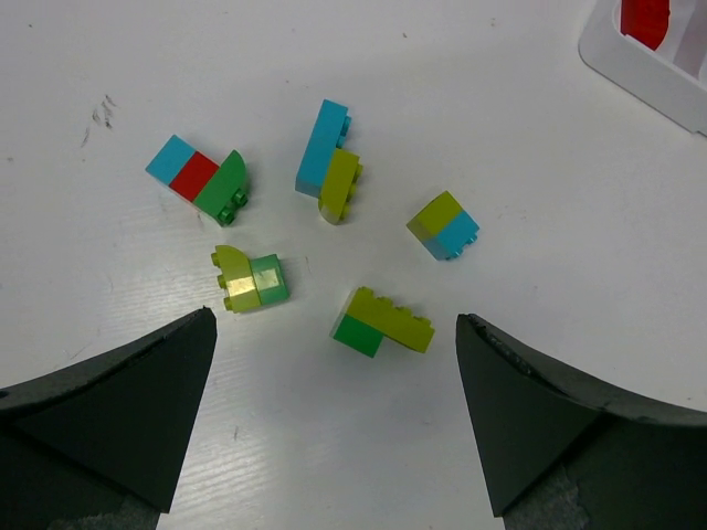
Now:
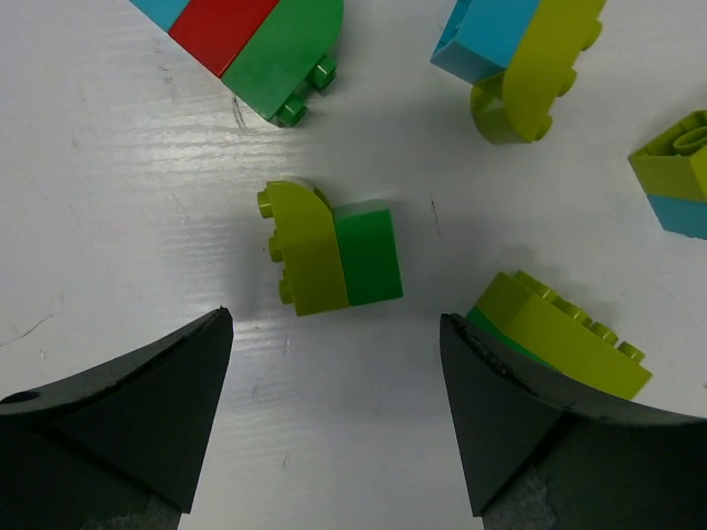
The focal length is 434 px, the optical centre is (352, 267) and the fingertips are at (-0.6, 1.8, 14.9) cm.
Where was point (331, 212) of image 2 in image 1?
[248, 260]
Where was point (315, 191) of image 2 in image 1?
[239, 250]
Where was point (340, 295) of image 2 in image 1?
[256, 301]
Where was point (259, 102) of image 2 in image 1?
[209, 210]
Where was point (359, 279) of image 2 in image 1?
[265, 291]
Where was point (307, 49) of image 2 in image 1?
[231, 186]
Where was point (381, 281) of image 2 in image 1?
[276, 291]
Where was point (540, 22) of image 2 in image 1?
[333, 166]
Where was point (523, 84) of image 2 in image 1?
[330, 192]
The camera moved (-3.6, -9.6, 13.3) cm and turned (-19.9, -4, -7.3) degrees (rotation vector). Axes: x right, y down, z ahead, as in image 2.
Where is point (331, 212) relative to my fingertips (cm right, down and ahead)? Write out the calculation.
In image 1: (248, 260)
Lens distortion: small
Without the rotation = (248, 260) rotated by (19.9, 4, 7.3) degrees = (285, 91)
Shift in y = 91 - 212 = -121 px
Pixels from centre = 91 - 267 = -176 px
Depth = (focal length * move down - pixels from centre * move ahead) / shift = (434 * (-9.6) - (-176) * 13.3) / (-121) = (-4166.4 - (-2340.8)) / (-121) = -1825.6 / (-121) = 15.1 cm
Right of the camera = (x - centre x) * depth / focal length = (331 - 352) * 15.1 / 434 = -0.7 cm
Down from the camera = (y - centre y) * depth / focal length = (212 - 267) * 15.1 / 434 = -1.9 cm
From the fingertips = (right, down, depth) - fingertips = (-0.7, -1.9, 15.1) - (-0.6, 1.8, 14.9) = (-0.1, -3.7, 0.2) cm
Between the fingers? no
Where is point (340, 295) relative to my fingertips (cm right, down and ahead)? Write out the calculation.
In image 1: (256, 301)
Lens distortion: small
Without the rotation = (256, 301) rotated by (19.9, 4, 7.3) degrees = (291, 137)
Shift in y = 137 - 295 = -158 px
Pixels from centre = 137 - 267 = -130 px
Depth = (focal length * move down - pixels from centre * move ahead) / shift = (434 * (-9.6) - (-130) * 13.3) / (-158) = (-4166.4 - (-1729)) / (-158) = -2437.4 / (-158) = 15.4 cm
Right of the camera = (x - centre x) * depth / focal length = (340 - 352) * 15.4 / 434 = -0.4 cm
Down from the camera = (y - centre y) * depth / focal length = (295 - 267) * 15.4 / 434 = 1.0 cm
From the fingertips = (right, down, depth) - fingertips = (-0.4, 1.0, 15.4) - (-0.6, 1.8, 14.9) = (0.2, -0.8, 0.5) cm
Between the fingers? maybe
